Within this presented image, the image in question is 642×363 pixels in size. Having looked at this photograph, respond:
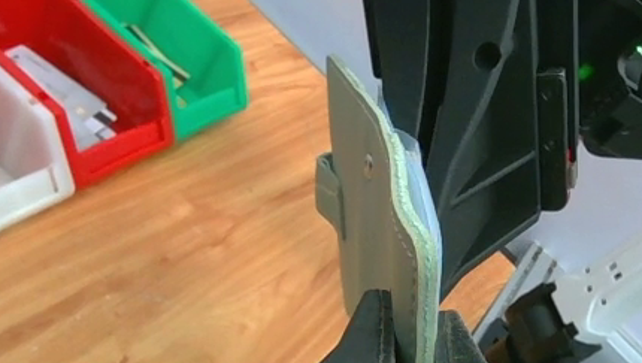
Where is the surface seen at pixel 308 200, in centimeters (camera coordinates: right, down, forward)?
(-1.2, 2.2, 73.1)

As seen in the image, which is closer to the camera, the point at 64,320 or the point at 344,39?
the point at 64,320

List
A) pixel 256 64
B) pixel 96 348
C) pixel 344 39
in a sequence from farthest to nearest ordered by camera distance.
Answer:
pixel 344 39 → pixel 256 64 → pixel 96 348

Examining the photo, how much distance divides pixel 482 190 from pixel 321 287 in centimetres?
46.3

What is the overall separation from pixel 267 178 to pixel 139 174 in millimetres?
139

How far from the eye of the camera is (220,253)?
619mm

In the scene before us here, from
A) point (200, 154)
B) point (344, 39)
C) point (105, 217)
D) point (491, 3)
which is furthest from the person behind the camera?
point (344, 39)

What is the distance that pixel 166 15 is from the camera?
0.739 metres

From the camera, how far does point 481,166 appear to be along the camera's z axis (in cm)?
20.5

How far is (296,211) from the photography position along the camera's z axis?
709 mm

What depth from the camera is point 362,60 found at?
979mm

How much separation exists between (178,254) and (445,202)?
445mm

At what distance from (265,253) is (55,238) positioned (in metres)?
0.185

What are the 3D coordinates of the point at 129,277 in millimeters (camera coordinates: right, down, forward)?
(-156, 80, 557)

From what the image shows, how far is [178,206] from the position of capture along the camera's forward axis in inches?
24.90

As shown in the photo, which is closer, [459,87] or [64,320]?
[459,87]

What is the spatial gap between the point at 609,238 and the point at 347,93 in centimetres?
81.7

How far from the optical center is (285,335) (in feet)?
1.942

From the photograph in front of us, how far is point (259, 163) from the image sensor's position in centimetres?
73.2

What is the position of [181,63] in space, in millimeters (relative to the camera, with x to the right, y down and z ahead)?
(-149, -127, 751)

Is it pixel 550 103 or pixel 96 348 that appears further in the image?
pixel 96 348

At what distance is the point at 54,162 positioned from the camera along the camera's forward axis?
0.533m

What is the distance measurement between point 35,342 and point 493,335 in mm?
466
